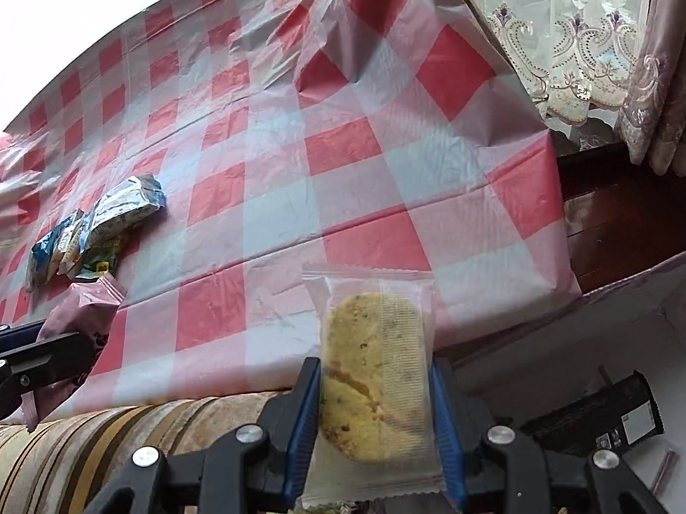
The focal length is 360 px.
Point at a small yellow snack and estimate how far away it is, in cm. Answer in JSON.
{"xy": [373, 403], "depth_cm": 10.9}
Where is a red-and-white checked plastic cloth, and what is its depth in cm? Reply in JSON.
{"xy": [318, 102], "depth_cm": 31.5}
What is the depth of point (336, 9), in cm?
27.2
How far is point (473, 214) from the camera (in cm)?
21.1
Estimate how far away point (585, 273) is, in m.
0.836
